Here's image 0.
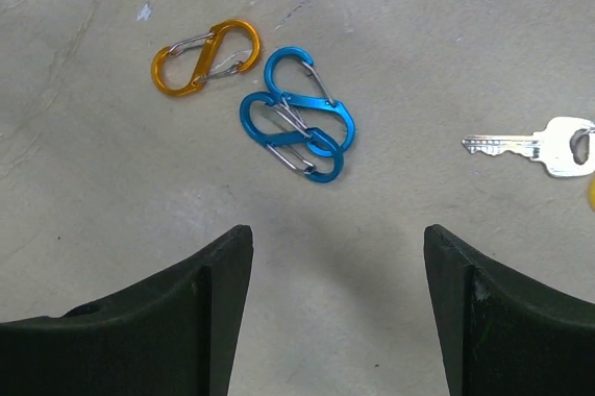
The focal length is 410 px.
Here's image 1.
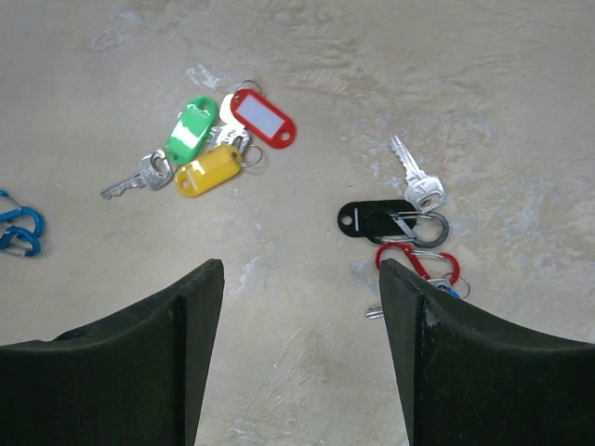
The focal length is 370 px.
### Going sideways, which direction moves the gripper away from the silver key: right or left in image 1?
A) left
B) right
B) right

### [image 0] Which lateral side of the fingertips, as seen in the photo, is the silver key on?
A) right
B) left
A) right

